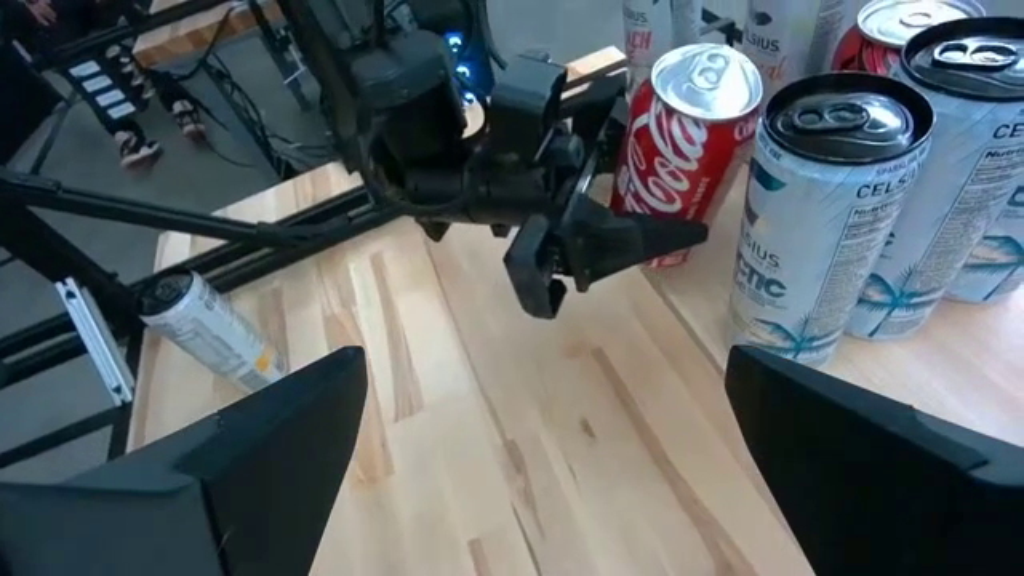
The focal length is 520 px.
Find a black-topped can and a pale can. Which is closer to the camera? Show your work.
Black-topped can: pixel (844, 128), depth ~ 18.3 cm
Pale can: pixel (186, 311), depth ~ 44.5 cm
Depths: 18.3 < 44.5
Closer to the camera: black-topped can
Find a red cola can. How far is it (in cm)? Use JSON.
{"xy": [887, 37], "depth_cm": 25.9}
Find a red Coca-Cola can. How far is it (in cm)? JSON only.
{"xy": [684, 152], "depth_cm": 24.7}
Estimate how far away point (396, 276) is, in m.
0.616
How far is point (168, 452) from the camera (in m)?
0.063
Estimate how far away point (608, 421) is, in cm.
44.9
